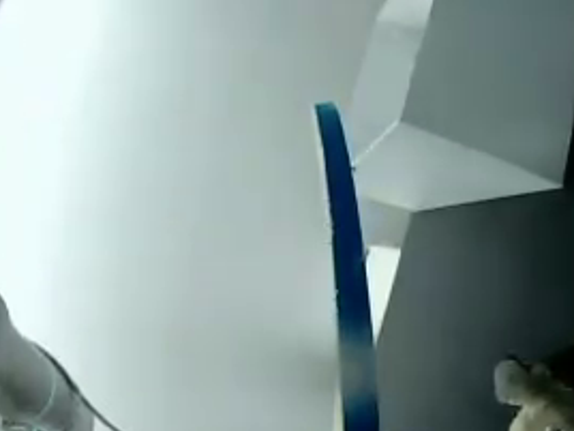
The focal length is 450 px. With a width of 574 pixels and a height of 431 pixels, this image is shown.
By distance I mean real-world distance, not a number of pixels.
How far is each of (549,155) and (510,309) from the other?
0.428 ft

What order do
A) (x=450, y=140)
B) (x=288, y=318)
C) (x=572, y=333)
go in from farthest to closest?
(x=288, y=318), (x=450, y=140), (x=572, y=333)

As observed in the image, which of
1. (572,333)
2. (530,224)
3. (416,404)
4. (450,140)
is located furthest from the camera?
(416,404)

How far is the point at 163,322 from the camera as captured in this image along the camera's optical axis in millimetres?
1464

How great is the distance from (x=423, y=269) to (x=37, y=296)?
4.713 ft

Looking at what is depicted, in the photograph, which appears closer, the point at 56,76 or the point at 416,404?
the point at 416,404

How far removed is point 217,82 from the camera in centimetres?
148.8

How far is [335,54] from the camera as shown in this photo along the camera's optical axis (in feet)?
4.843

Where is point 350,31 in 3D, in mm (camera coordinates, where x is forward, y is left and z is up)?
(1472, -194, 644)

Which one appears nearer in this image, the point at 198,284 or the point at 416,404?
the point at 416,404

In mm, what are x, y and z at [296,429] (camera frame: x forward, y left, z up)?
(1463, -15, -744)

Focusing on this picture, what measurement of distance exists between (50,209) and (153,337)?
594mm

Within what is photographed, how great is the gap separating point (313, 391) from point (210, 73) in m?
1.137

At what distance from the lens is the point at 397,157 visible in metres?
0.394

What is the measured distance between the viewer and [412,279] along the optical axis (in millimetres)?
599

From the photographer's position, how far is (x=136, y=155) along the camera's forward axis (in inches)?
58.35

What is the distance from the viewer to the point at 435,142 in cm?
31.8

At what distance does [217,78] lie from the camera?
1.489 metres

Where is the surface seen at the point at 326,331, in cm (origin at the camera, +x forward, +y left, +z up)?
(147.4, -12.8, -38.5)

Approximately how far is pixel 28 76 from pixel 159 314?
106.2 centimetres

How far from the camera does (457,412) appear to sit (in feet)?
1.195

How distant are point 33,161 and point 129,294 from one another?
24.61 inches

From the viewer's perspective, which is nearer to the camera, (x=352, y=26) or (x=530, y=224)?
(x=530, y=224)
